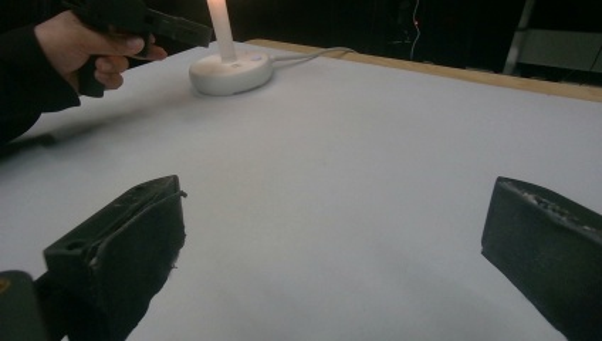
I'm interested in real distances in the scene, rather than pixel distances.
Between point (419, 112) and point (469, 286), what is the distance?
21.0cm

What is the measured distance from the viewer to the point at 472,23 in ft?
3.983

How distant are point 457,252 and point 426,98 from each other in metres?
0.223

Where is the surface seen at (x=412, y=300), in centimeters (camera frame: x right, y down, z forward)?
(5.9, 6.9, 16.3)

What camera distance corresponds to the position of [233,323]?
0.161 meters

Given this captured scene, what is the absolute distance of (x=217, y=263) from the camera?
19.4 cm

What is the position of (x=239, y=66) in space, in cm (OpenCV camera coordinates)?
(-8.3, -14.1, 41.7)

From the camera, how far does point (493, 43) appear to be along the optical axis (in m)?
1.194

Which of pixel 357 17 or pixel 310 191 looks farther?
pixel 357 17

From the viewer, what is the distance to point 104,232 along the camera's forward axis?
0.060 m

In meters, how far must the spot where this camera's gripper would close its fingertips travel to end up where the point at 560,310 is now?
0.070

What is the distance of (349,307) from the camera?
0.163 m

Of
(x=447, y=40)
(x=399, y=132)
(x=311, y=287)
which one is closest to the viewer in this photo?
(x=311, y=287)

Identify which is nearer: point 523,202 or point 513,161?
point 523,202

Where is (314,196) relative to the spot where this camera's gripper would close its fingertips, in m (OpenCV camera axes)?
(0.002, 0.014, 0.124)

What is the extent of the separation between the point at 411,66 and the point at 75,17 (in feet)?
1.454

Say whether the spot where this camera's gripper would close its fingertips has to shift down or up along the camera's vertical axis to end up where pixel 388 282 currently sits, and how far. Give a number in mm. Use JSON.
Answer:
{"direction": "down", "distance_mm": 56}

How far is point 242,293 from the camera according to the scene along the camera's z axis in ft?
0.575

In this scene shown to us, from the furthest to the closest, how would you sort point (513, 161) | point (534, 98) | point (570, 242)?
point (534, 98), point (513, 161), point (570, 242)

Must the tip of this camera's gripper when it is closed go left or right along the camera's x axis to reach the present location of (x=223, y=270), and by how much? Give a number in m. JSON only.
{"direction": "left", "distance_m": 0.056}

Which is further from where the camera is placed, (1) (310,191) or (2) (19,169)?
(2) (19,169)

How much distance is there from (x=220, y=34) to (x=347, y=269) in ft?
1.169

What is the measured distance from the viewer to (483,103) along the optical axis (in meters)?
0.336

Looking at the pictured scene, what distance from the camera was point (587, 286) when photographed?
63 mm

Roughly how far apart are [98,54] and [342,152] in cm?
27.0

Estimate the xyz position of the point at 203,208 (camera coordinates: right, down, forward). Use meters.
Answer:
(-0.074, 0.029, 0.236)

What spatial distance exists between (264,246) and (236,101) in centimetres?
24.5
